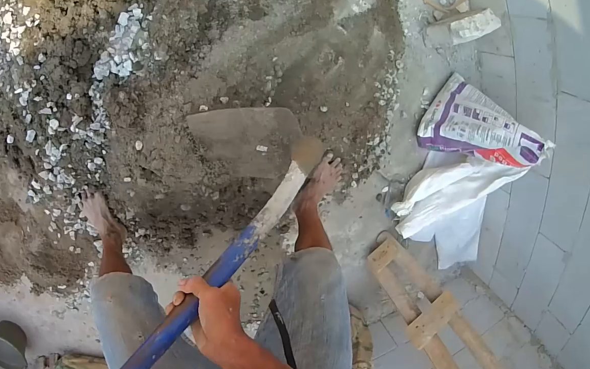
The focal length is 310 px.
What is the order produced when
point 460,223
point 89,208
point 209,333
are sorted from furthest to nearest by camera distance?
point 460,223
point 89,208
point 209,333

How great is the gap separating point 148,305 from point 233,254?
275mm

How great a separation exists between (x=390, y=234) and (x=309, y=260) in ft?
2.322

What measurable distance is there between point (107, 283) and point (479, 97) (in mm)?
1230

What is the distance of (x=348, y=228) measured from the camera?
121.6 cm

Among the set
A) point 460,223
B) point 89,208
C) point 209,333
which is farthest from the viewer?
point 460,223

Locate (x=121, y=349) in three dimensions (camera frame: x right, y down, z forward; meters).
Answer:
(-0.302, 0.294, 0.436)

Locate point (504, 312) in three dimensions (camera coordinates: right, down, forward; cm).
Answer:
(118.7, 64.2, 131.8)

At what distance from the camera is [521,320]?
4.026ft

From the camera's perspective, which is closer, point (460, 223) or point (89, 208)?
point (89, 208)

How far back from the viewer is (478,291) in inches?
59.07

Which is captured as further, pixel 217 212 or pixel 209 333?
pixel 217 212

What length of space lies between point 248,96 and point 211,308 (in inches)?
23.52

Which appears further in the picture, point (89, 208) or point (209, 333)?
point (89, 208)

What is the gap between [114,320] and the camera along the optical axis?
0.459 metres

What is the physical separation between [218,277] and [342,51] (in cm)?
81.6

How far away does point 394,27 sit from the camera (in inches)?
37.44

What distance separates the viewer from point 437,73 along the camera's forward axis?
1.095 metres

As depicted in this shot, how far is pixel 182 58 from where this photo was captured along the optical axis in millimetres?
665

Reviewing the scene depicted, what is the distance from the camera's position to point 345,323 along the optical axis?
22.32 inches

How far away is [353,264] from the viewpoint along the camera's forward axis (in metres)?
1.284

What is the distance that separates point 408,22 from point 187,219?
1033mm

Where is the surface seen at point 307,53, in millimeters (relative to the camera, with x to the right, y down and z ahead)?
(49, -399, 896)
